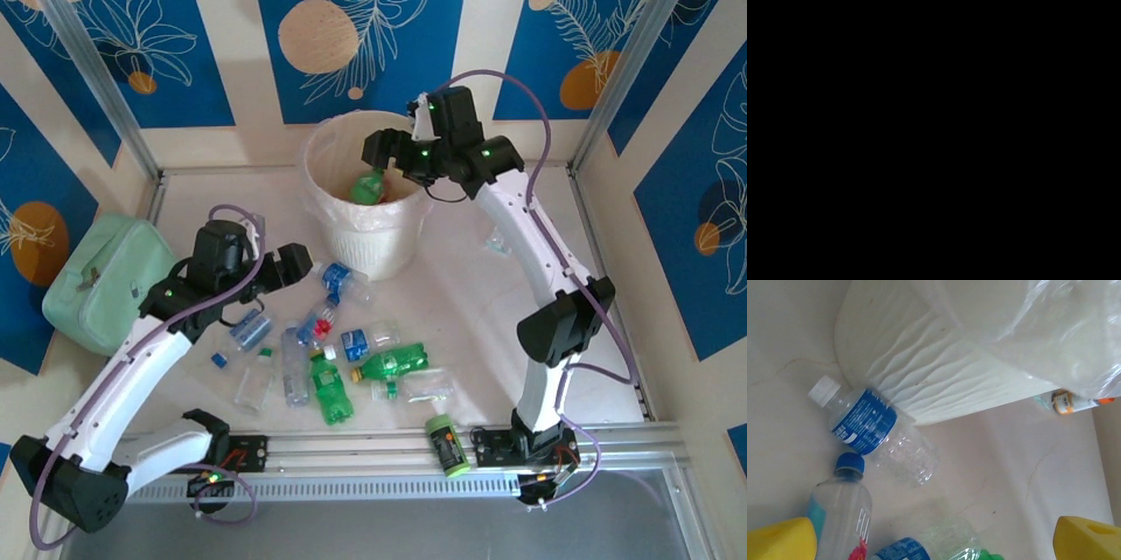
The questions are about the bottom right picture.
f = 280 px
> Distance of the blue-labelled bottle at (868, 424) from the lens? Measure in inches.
Close to 11.4 inches.
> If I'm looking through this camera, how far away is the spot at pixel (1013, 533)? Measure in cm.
45.8 centimeters.
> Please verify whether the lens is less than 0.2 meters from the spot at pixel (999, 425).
No
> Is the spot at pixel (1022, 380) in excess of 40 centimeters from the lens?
No
